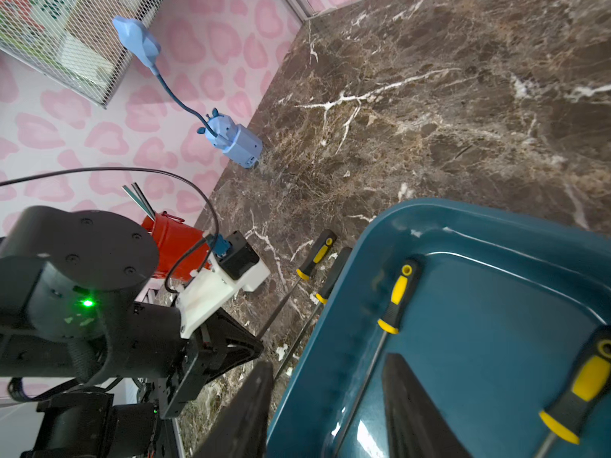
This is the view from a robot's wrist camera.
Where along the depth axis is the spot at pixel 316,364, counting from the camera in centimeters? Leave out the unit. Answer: 19.1
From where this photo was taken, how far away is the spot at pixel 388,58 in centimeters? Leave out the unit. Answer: 35.0
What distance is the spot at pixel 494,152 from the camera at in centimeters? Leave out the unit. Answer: 21.3
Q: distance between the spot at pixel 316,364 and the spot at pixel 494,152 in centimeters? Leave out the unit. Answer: 22.2
